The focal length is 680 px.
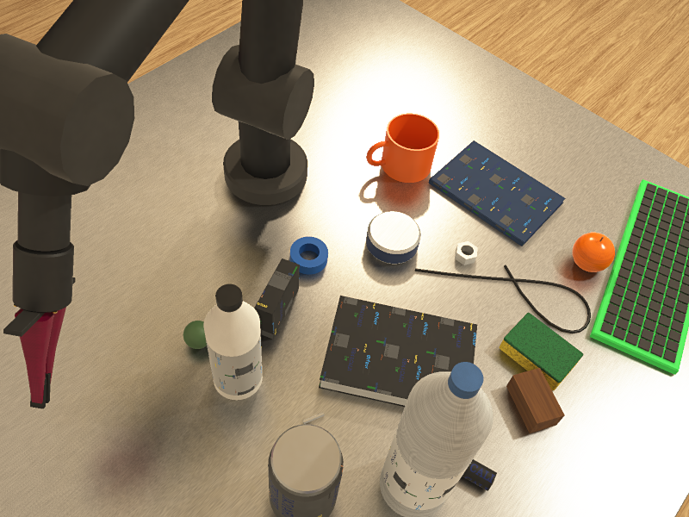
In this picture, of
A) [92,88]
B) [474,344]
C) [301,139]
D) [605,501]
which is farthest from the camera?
[301,139]

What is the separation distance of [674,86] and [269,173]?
1.84 metres

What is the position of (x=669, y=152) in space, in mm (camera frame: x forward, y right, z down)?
(2176, 1033, -338)

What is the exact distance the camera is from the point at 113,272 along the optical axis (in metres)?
1.03

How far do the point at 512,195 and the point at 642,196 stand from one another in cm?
23.0

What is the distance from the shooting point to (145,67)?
2.22 m

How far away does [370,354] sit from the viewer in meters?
0.95

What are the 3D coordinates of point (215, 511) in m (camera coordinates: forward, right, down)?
(0.842, -0.158, 0.311)

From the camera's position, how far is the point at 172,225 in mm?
1092

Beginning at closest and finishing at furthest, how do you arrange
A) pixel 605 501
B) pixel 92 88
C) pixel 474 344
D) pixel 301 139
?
1. pixel 92 88
2. pixel 605 501
3. pixel 474 344
4. pixel 301 139

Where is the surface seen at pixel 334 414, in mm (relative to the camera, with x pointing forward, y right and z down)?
(927, -13, 212)

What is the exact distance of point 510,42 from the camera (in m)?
2.44

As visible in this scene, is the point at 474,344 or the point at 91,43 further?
the point at 474,344

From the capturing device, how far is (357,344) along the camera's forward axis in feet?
3.16

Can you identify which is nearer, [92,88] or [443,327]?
[92,88]

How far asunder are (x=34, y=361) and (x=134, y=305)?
0.965 feet

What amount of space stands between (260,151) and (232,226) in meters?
0.13

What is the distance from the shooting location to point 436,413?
0.66 metres

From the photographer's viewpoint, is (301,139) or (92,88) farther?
(301,139)

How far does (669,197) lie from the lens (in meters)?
1.19

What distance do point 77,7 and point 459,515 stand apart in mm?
716

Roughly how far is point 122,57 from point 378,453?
1.880 feet

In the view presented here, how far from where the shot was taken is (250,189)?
3.622 feet
